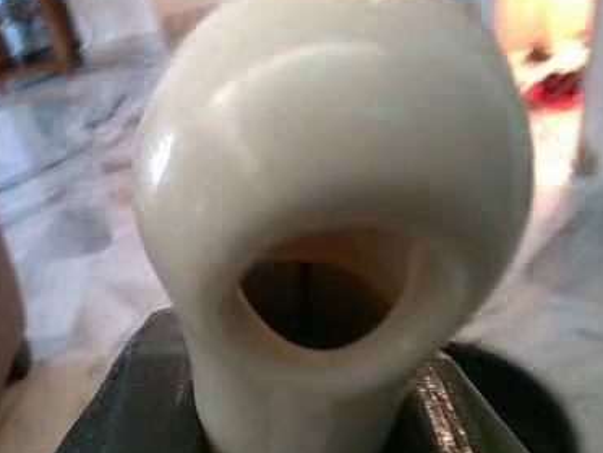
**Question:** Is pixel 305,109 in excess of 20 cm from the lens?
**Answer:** no

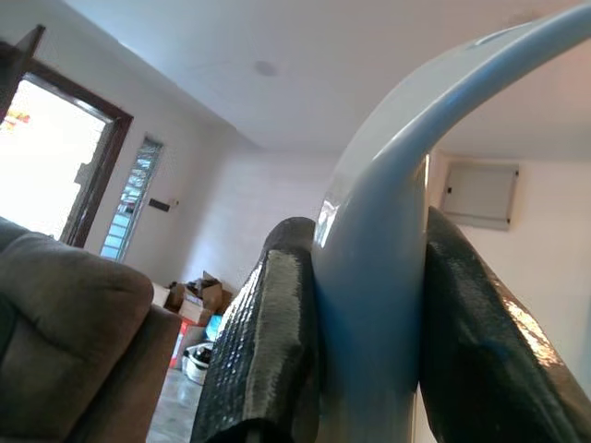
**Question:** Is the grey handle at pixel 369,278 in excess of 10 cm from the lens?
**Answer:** no

